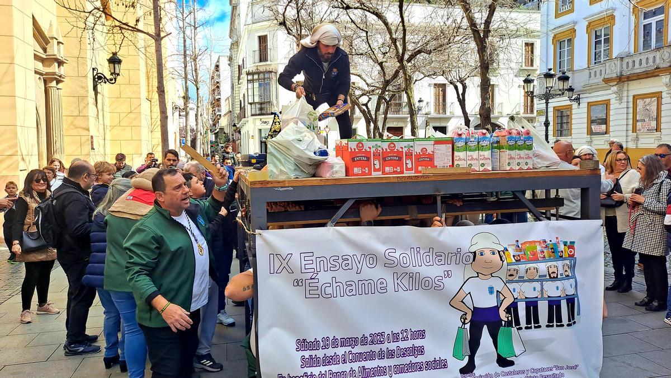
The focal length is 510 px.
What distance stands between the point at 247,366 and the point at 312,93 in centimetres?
276

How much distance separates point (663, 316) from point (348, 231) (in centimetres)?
448

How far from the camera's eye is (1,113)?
34.1 feet

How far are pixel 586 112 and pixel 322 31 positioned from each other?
96.4 feet

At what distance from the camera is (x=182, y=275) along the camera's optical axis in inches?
138

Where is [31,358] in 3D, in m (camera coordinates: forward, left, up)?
(5.13, 3.07, -1.70)

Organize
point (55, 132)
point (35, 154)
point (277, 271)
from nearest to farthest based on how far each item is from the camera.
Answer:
point (277, 271) → point (35, 154) → point (55, 132)

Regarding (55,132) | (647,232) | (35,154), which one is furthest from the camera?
(55,132)

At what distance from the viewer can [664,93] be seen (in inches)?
970

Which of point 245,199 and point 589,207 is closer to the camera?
point 589,207

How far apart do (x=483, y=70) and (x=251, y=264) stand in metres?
7.43

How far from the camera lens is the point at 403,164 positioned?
3656 millimetres

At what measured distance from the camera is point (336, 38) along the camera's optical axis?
505 centimetres

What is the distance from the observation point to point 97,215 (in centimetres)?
476

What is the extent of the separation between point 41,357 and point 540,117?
3415cm

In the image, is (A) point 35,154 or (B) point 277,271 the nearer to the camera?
(B) point 277,271

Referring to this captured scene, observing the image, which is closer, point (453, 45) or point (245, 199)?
point (245, 199)

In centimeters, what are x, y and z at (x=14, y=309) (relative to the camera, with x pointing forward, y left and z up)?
(675, 426, -160)

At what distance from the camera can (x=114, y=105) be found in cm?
2147

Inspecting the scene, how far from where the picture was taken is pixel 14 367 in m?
4.90

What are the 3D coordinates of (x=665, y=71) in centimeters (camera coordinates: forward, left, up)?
(2397, -1554, 551)

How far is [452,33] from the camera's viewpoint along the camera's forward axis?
1394 centimetres

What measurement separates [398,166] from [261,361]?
1.63 m
